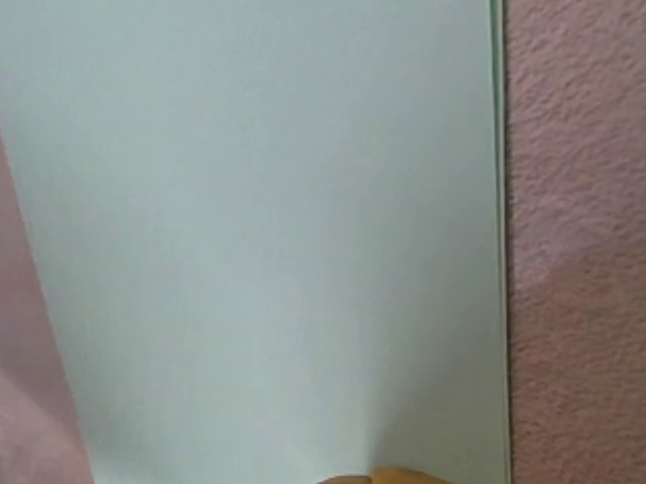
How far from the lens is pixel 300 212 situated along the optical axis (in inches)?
3.37

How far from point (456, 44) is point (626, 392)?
0.031 meters

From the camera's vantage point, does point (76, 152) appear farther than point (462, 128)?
Yes

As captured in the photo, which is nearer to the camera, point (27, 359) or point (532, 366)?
point (532, 366)

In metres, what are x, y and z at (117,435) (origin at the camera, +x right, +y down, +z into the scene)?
(-0.037, 0.035, 0.151)

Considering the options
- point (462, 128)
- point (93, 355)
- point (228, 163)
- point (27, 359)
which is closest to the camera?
point (462, 128)

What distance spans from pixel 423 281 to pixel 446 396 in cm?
1.2

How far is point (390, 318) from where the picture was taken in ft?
0.266

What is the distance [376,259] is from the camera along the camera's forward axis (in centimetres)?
7.9

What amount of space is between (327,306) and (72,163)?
0.054 meters

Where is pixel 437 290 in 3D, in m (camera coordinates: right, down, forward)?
(0.011, 0.004, 0.075)

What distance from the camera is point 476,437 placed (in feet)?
0.256

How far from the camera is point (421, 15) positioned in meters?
0.064

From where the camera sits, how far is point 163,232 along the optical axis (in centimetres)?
11.0

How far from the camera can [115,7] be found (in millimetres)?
98

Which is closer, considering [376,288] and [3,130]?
[376,288]

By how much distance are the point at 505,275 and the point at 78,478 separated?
0.139 m

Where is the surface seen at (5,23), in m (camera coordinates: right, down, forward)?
(-0.047, -0.033, 0.123)

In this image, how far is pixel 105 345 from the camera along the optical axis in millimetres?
139

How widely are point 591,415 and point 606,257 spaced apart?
1.5cm

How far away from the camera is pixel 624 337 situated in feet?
0.201

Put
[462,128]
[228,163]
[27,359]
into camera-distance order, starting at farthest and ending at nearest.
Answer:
[27,359]
[228,163]
[462,128]

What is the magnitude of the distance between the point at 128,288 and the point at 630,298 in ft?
0.275
